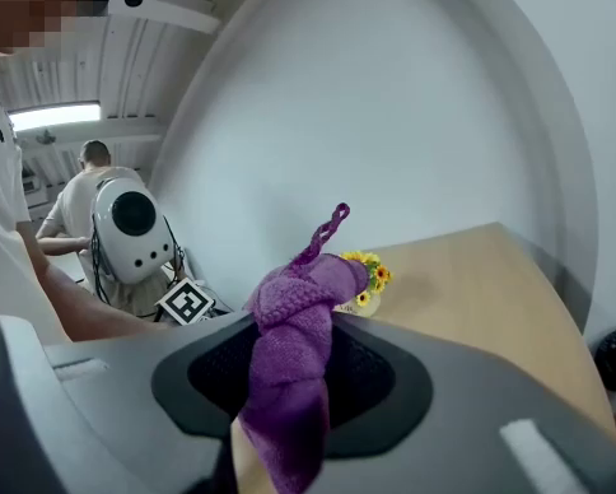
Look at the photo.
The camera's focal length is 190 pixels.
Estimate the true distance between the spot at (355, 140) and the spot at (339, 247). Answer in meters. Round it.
Estimated: 0.59 meters.
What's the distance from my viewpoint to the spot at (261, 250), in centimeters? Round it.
Roughly 154 centimeters from the viewpoint.
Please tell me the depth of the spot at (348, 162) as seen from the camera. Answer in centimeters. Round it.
The depth is 90 centimeters.
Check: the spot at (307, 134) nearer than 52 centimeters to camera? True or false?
False.
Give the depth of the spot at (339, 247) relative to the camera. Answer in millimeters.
Roughly 1119 millimeters from the viewpoint.
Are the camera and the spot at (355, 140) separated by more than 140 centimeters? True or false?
False.
